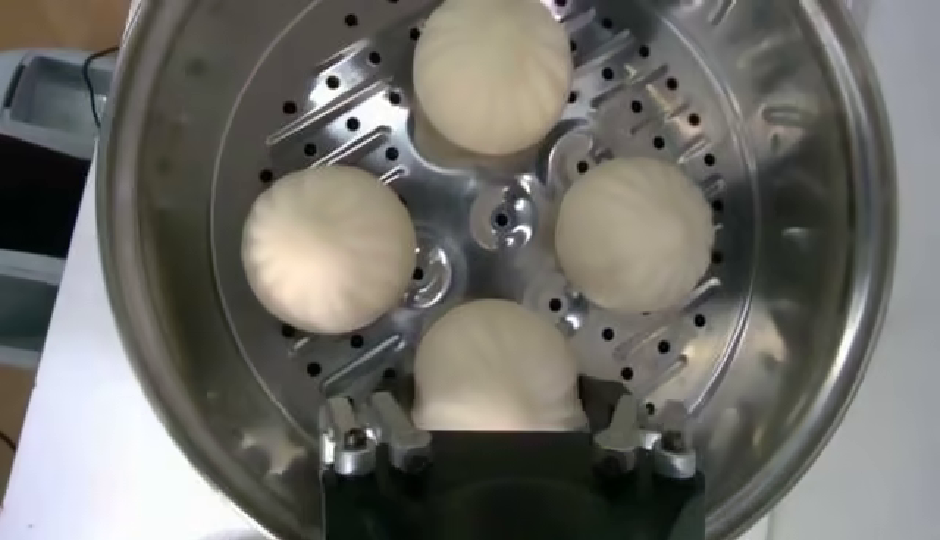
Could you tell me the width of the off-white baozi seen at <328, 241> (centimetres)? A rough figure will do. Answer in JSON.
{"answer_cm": 7}

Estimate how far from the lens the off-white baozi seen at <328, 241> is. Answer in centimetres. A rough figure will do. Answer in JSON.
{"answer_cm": 19}

